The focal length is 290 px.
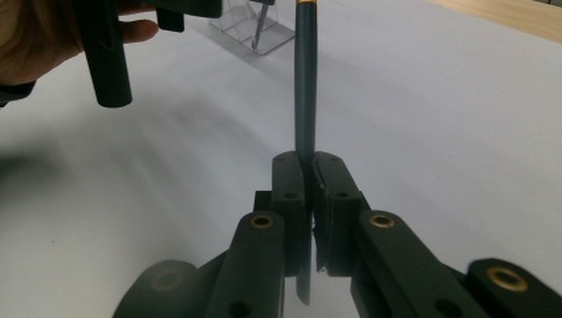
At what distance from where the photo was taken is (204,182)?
0.758 ft

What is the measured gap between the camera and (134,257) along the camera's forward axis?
0.201 m

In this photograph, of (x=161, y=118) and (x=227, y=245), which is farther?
(x=161, y=118)

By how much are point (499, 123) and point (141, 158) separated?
29.8 cm

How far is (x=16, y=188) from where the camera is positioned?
0.260 m

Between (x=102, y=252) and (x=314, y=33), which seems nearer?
(x=314, y=33)

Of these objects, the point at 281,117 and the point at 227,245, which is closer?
the point at 227,245

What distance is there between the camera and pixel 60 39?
0.225m

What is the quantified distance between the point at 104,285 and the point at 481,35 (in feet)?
1.297

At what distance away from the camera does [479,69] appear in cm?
26.0

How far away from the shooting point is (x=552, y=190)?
0.608 ft

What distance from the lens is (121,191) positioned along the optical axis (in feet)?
0.783

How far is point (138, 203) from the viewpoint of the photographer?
22.9cm

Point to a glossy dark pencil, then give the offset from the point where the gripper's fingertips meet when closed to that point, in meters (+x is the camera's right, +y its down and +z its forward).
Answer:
(305, 80), offset (-0.001, -0.030, -0.027)

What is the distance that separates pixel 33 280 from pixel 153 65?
0.244 metres

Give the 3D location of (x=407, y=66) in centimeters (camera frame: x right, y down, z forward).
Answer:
(12.2, -8.8, 27.6)

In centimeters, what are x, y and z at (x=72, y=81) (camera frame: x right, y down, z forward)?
(-25.7, -9.5, 35.3)

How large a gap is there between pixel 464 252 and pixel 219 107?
0.229 metres
